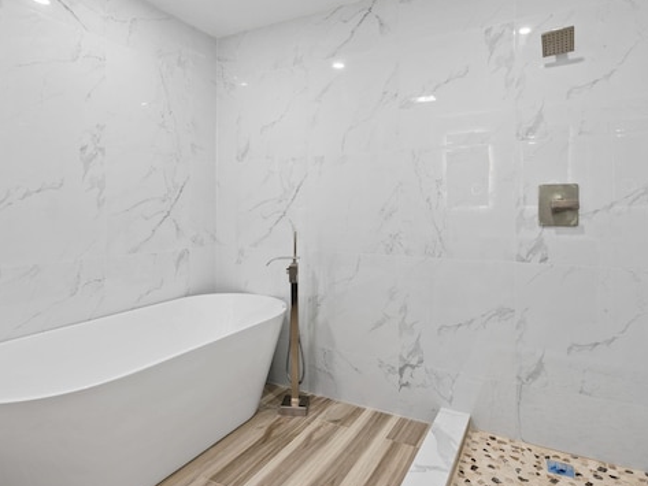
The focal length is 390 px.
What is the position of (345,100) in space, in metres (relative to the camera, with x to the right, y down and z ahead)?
(0.14, -0.92, 2.46)

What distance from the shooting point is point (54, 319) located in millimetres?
2065

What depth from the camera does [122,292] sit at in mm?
2398

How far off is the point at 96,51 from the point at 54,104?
1.42 ft

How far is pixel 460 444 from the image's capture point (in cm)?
195

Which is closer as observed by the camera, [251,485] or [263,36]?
[251,485]

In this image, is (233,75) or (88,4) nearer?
(88,4)

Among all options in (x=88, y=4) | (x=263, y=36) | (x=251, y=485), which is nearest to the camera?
(x=251, y=485)

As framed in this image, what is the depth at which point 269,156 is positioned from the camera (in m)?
2.77

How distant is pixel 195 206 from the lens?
2862 mm

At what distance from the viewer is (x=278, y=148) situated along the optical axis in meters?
2.72

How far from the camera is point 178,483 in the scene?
180cm

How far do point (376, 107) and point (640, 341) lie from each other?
181cm

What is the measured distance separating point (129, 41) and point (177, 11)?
432 mm

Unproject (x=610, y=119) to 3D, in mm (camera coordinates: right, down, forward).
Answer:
(1346, -582, 1796)

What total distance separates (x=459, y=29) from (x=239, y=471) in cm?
255

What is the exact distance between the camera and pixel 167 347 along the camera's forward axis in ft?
8.25

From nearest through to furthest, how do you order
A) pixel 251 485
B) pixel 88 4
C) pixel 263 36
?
pixel 251 485
pixel 88 4
pixel 263 36

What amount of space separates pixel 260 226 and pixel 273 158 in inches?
19.8

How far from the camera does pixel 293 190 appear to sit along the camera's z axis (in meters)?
2.67

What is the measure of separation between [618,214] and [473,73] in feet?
3.31

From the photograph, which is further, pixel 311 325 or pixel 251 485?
pixel 311 325

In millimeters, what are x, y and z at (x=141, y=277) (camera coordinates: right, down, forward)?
(-1167, 214, 2508)
